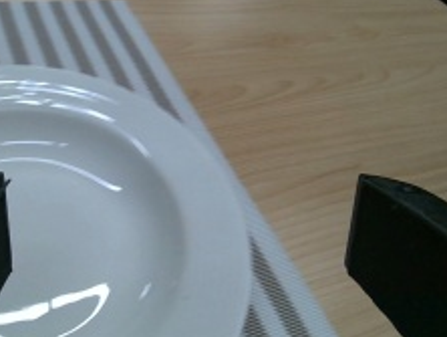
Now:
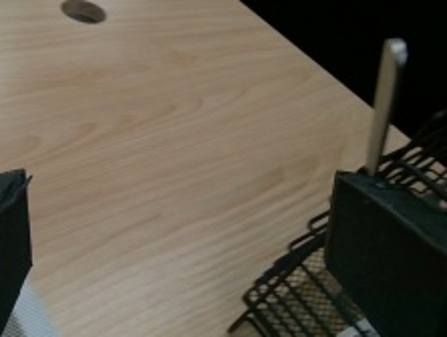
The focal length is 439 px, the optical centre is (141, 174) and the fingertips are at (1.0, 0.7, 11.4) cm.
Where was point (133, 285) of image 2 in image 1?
[343, 219]
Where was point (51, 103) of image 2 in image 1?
[250, 60]
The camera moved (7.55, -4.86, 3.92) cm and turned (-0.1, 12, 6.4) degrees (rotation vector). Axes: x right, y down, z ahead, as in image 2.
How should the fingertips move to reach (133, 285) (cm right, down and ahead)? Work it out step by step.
Match in image 1: (343, 219)
Lens distortion: small
Corrected for the turn = (343, 219) rotated by (0.1, -12, -6.4) degrees = (243, 199)
Shift in x = 243 - 133 = 110 px
Pixels from centre = 243 - 141 = 102 px
Depth = (focal length · move right - pixels from centre · move ahead) / shift = (439 · 7.55 - 102 · 3.92) / 110 = (3314.45 - 399.84) / 110 = 2914.61 / 110 = 26.5 cm
Right of the camera = (x - centre x) · depth / focal length = (133 - 141) · 26.5 / 439 = -0.5 cm
Down from the camera = (y - centre y) · depth / focal length = (285 - 174) · 26.5 / 439 = 6.7 cm
Offset = (right, down, depth) - fingertips = (-0.5, 6.7, 26.5) - (1.0, 0.7, 11.4) = (-1.5, 6.0, 15.1) cm
Would the fingertips close on that exact spot? no
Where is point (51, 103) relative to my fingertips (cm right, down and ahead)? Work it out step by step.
Match in image 1: (250, 60)
Lens distortion: small
Corrected for the turn = (250, 60) rotated by (0.1, -12, -6.4) degrees = (143, 56)
Shift in x = 143 - 51 = 92 px
Pixels from centre = 143 - 141 = 2 px
Depth = (focal length · move right - pixels from centre · move ahead) / shift = (439 · 7.55 - 2 · 3.92) / 92 = (3314.45 - 7.84) / 92 = 3306.61 / 92 = 35.9 cm
Right of the camera = (x - centre x) · depth / focal length = (51 - 141) · 35.9 / 439 = -7.4 cm
Down from the camera = (y - centre y) · depth / focal length = (103 - 174) · 35.9 / 439 = -5.8 cm
Offset = (right, down, depth) - fingertips = (-7.4, -5.8, 35.9) - (1.0, 0.7, 11.4) = (-8.4, -6.5, 24.5) cm
Would the fingertips close on that exact spot? no
